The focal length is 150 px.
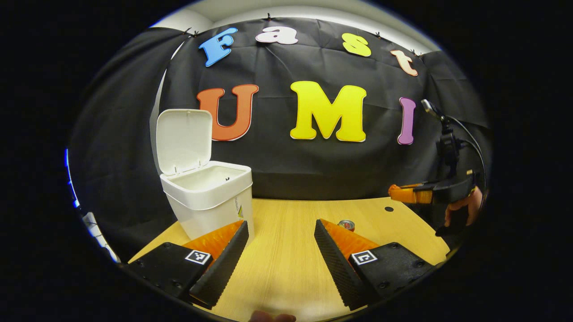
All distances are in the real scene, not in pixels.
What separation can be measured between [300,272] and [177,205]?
0.365m

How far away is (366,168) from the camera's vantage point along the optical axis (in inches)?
23.73

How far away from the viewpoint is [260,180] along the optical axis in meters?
0.649

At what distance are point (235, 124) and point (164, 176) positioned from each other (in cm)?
41.6

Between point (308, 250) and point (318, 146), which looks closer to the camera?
point (308, 250)

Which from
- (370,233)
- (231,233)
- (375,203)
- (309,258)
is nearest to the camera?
(231,233)

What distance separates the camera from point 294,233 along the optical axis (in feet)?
1.482

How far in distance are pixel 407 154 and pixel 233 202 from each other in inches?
33.04

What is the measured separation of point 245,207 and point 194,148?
248 millimetres

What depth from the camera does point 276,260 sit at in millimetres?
326

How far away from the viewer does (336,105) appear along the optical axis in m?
0.547

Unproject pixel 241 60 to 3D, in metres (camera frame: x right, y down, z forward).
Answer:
(-0.224, -0.602, 0.514)

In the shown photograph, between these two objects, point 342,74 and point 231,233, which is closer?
point 231,233

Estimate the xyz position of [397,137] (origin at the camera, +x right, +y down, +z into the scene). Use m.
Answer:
(0.562, -0.158, 0.549)

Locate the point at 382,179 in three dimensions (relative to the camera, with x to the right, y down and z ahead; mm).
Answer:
(499, 85, 611)

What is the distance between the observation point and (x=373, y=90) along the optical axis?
1.683 ft

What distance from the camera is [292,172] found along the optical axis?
24.83 inches

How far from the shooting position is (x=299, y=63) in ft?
1.666

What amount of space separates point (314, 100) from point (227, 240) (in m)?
0.618

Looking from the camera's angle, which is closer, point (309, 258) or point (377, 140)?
point (309, 258)

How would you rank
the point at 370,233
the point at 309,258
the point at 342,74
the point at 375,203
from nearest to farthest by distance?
the point at 309,258 < the point at 370,233 < the point at 342,74 < the point at 375,203

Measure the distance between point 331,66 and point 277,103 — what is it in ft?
1.127

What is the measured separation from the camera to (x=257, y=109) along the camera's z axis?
1.884 feet
